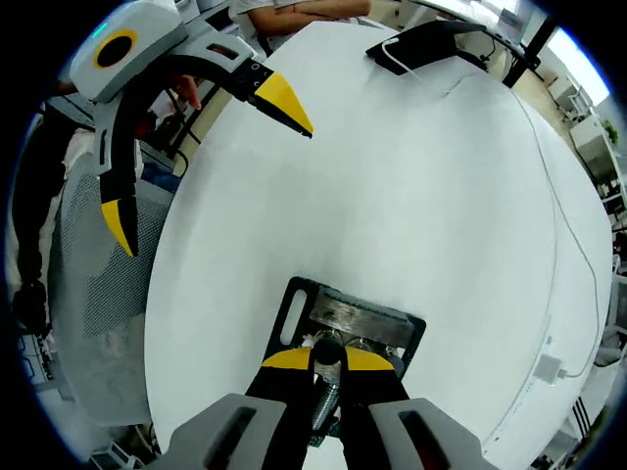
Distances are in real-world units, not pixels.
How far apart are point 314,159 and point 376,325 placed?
0.167 m

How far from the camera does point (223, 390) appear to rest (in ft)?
0.596

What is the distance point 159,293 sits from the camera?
0.199 m

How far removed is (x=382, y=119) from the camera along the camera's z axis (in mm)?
202

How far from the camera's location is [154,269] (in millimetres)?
203

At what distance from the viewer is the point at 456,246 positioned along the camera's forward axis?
18.3 cm

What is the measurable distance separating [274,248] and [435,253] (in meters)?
0.157

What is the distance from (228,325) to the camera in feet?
0.620

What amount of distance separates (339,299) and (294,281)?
0.171 feet

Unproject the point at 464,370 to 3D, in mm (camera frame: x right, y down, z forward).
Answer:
(165, 142, 167)

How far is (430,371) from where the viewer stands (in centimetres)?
17.1

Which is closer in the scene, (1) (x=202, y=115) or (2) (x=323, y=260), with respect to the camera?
(2) (x=323, y=260)

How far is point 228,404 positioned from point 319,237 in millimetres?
159

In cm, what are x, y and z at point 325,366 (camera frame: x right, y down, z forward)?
(0.2, 8.7, 13.5)

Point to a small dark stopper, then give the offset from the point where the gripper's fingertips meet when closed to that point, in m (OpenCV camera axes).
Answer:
(328, 348), offset (-0.001, -0.002, -0.012)

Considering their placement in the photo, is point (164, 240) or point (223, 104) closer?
point (164, 240)

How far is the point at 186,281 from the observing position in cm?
19.7

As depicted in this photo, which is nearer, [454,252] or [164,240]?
[454,252]
